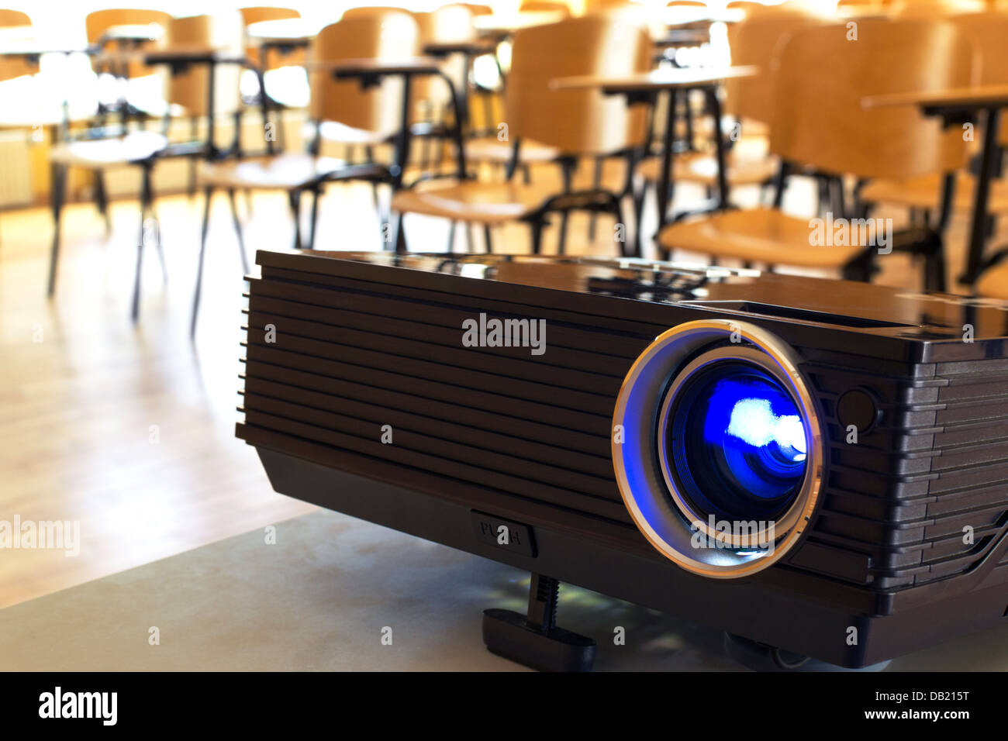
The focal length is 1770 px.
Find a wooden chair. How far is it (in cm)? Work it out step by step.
Position in the image: (322, 113)
Edge pixels: (190, 331), (407, 13)
Size in the image = √((407 − 190)² + (331 − 13)²) = 385 px
Physical size ≈ 93.5 cm
Depth = focal length × physical size ÷ size in the image = 1770 × 93.5 ÷ 385 = 429.9 cm
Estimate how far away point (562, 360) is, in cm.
183.9
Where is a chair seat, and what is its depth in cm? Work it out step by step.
Position in the image: (757, 240)
Edge pixels: (662, 230), (862, 250)
Size in the image = √((862 − 662)² + (250 − 230)²) = 201 px
Physical size ≈ 37.1 cm
Depth = focal length × physical size ÷ size in the image = 1770 × 37.1 ÷ 201 = 326.7 cm
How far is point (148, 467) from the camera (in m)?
3.025
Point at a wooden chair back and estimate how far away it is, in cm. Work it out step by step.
Position in the image: (863, 74)
Edge pixels: (776, 112), (971, 82)
Size in the image = √((971 − 776)² + (112 − 82)²) = 197 px
Physical size ≈ 37.6 cm
Depth = focal length × physical size ÷ size in the image = 1770 × 37.6 ÷ 197 = 337.8 cm
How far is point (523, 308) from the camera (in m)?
1.855
